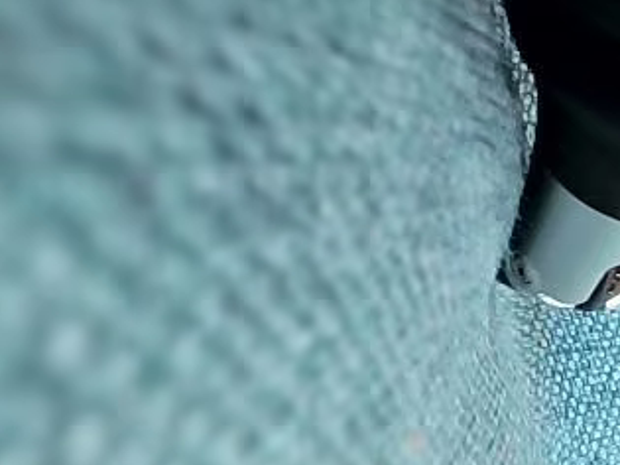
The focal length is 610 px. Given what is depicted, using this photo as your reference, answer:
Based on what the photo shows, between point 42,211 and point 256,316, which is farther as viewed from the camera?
point 256,316

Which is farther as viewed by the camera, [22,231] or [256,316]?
[256,316]

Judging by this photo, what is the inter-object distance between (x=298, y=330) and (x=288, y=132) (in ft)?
0.086

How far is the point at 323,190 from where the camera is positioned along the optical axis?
0.087 meters

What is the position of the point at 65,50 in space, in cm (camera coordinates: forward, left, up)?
(4.2, 1.6, 1.2)

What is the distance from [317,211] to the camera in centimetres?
8.7

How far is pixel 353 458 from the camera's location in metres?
0.058

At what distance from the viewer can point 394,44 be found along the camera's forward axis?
60 mm

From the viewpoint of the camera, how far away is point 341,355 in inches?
3.40

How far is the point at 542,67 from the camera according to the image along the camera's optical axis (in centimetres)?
6.8

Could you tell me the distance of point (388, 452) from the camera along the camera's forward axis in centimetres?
6.4

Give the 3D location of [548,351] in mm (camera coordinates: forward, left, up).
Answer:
(103, -41, -20)

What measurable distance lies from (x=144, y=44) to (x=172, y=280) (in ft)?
0.114

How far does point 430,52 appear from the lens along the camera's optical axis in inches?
2.60

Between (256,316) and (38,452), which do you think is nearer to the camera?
(38,452)

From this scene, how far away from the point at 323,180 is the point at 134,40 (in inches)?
1.82

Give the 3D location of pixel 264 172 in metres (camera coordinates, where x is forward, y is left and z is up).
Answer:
(0.080, 0.006, 0.008)

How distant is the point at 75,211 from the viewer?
0.043 m

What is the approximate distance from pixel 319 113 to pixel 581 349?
0.220 ft

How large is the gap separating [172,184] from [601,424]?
89mm

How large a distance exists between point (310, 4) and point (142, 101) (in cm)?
1.8
